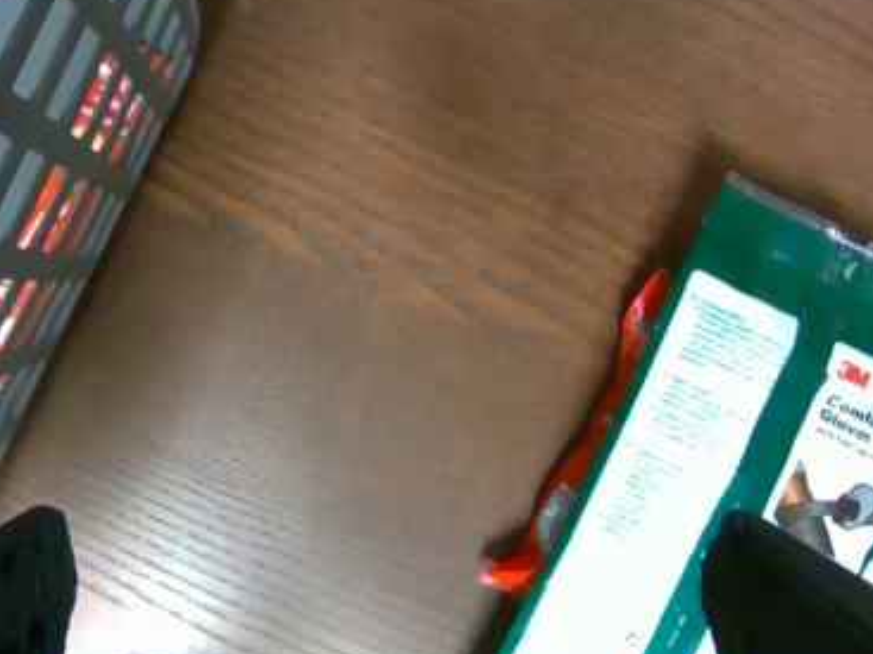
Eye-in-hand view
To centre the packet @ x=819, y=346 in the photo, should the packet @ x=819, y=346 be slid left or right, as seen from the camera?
left
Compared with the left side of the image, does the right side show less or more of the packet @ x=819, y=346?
more
